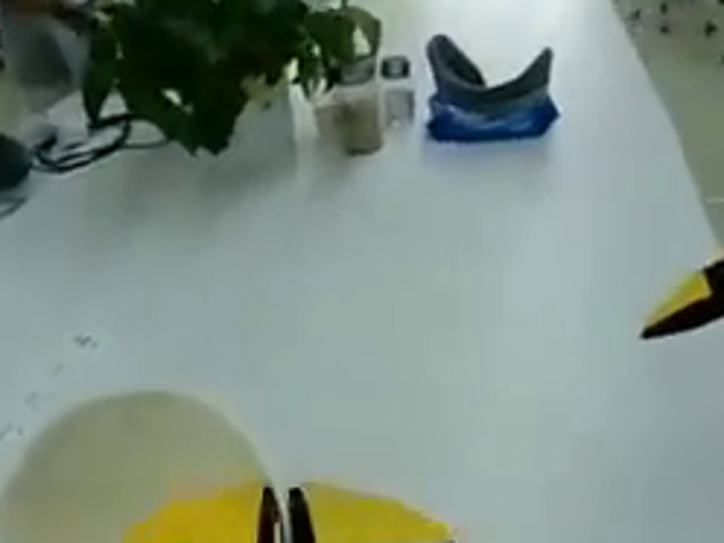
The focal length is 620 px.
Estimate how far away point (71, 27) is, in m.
1.37
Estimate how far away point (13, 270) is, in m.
0.73
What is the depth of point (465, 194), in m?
0.68
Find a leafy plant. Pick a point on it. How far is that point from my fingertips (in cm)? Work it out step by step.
Where the fingertips would meet: pixel (263, 432), depth ≈ 12.4 cm
Leafy plant: pixel (194, 48), depth ≈ 67.4 cm
Ahead = object depth - fingertip depth = 67.4 - 12.4 = 55.0 cm
Right of the fingertips ≈ -8.9 cm
Down from the fingertips ≈ -21.3 cm
Straight-line distance = √(ahead² + right² + down²) = √(55.0² + (-8.9)² + (-21.3)²) = 59.6 cm
